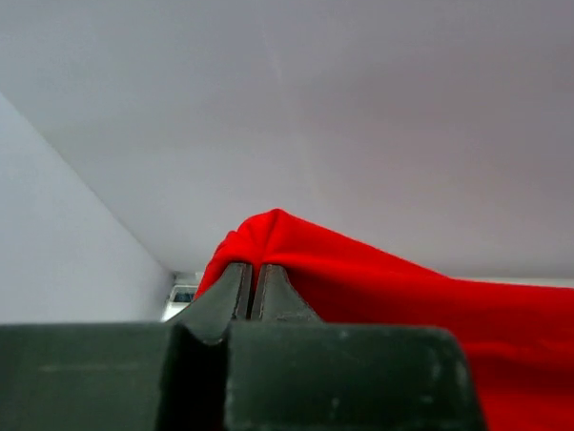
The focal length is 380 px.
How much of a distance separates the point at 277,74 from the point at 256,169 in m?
0.145

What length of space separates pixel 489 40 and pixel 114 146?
467mm

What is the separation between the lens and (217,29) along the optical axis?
1.212 ft

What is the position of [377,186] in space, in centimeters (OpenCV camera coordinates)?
(11.7, -3.8, 49.1)

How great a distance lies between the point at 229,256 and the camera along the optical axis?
0.430ft

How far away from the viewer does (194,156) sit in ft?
1.678

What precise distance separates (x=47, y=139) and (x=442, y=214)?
57.4 cm

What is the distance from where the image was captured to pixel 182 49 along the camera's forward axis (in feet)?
1.286

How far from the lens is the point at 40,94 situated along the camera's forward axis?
1.552ft

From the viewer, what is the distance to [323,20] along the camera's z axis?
346 millimetres

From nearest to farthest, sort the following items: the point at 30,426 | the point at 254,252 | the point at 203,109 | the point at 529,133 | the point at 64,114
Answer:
the point at 30,426 < the point at 254,252 < the point at 529,133 < the point at 203,109 < the point at 64,114

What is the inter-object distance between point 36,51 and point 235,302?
484 millimetres

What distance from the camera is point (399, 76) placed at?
0.372 m

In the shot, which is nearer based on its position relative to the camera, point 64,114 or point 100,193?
point 64,114

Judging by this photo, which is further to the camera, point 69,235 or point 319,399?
point 69,235

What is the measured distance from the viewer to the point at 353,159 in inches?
18.31

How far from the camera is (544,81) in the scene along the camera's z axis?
351 mm

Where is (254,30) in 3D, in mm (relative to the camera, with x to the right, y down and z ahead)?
(-32, -181, 364)

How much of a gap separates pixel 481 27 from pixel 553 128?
139 millimetres

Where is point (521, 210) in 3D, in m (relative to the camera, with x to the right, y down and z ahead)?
(0.293, -0.007, 0.475)

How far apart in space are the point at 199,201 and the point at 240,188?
8.4cm

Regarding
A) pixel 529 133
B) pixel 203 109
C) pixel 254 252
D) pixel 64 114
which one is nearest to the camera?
pixel 254 252

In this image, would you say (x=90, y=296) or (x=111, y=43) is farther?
(x=90, y=296)
